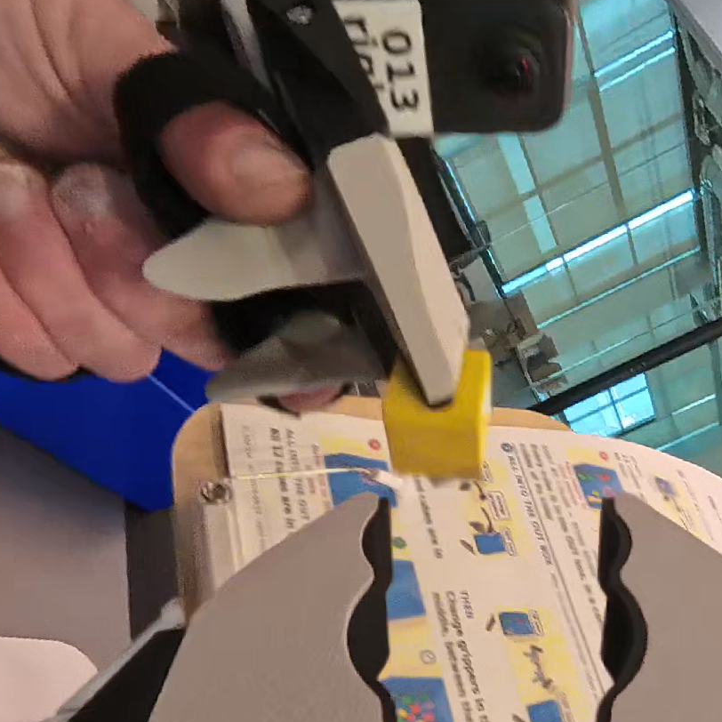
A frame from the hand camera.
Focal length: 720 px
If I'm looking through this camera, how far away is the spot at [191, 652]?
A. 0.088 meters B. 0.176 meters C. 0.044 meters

A.

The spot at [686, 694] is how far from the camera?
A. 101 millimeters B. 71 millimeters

B.

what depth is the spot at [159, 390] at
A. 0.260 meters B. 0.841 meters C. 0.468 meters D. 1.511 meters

C.

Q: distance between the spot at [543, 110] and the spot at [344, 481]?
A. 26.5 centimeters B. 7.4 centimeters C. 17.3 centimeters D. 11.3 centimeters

C.

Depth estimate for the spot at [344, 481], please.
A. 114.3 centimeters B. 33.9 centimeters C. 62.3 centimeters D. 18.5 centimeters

B.

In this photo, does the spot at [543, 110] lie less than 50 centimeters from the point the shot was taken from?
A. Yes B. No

A.

